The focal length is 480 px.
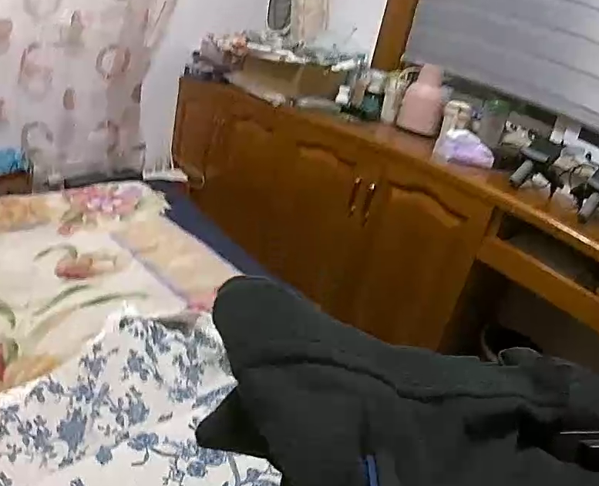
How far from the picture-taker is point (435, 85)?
1.478 metres

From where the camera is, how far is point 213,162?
6.386ft

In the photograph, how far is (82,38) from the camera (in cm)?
160.6

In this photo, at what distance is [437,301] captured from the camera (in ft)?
4.126

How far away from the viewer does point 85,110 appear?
5.715 feet

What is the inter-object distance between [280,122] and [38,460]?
1350mm

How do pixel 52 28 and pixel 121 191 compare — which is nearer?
pixel 121 191

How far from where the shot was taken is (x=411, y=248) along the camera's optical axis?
1.294 m

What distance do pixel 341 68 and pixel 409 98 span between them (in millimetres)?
286

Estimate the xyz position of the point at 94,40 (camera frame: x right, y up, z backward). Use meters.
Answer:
(-0.809, 0.839, -1.643)

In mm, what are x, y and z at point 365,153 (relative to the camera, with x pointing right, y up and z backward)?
(188, 265, -1365)

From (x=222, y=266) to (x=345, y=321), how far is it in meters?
0.648

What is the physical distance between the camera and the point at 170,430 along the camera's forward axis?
260 mm

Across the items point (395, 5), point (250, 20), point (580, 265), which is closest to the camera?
point (580, 265)

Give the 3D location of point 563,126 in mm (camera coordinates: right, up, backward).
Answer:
(855, 430, -1377)

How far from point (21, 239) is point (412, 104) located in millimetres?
1226

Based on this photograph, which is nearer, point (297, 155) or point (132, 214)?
point (132, 214)

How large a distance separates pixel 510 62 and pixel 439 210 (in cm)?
70.8

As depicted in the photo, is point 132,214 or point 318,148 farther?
point 318,148

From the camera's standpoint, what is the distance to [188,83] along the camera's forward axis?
1985mm

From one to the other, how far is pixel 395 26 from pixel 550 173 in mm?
892

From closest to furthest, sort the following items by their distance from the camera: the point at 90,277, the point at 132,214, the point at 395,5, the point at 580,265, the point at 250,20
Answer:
1. the point at 90,277
2. the point at 580,265
3. the point at 132,214
4. the point at 395,5
5. the point at 250,20

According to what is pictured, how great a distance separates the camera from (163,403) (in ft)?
1.731
